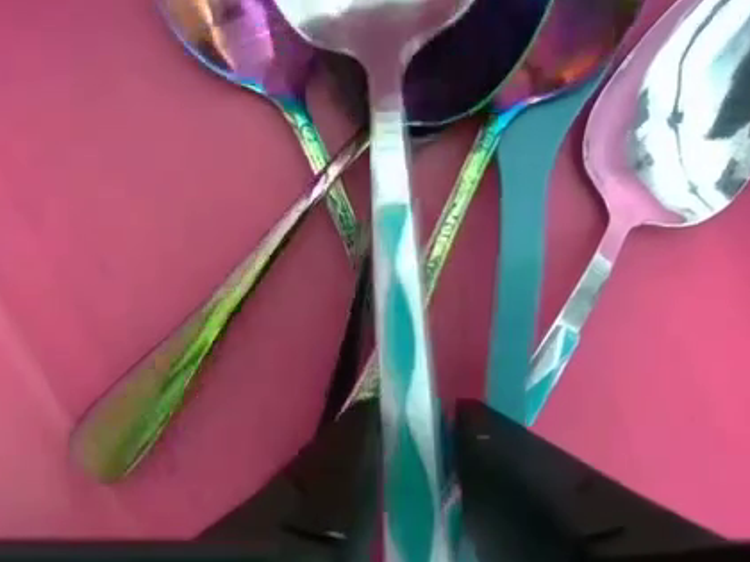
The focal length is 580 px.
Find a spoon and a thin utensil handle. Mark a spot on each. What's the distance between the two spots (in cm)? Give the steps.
Spoon: pixel (706, 90), depth ≈ 11.0 cm
Thin utensil handle: pixel (127, 418), depth ≈ 11.8 cm
Offset in the image plane ≈ 13.1 cm
Depth offset = 11.8 - 11.0 = 0.8 cm
Straight-line distance = sqrt(offset in the image plane^2 + depth offset^2) = sqrt(13.1^2 + 0.8^2) = 13.1 cm
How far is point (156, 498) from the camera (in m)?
0.122
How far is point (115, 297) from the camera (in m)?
0.119
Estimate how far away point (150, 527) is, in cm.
12.2
